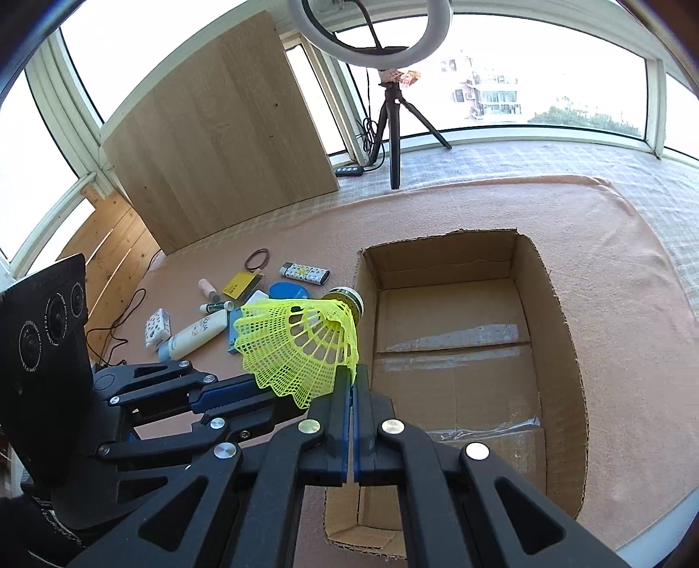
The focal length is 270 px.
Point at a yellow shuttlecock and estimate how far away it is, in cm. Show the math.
Position in the image: (305, 344)
Edges: (242, 361), (357, 342)
Apparent size = sqrt((357 - 242)**2 + (361 - 342)**2) = 117 px
Physical size ~ 5.6 cm
Depth = focal length * physical size / apparent size = 270 * 5.6 / 117 = 12.9 cm
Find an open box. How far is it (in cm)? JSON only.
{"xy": [563, 331], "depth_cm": 15.1}
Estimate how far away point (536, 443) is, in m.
0.157
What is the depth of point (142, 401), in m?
0.104
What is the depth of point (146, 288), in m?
0.584
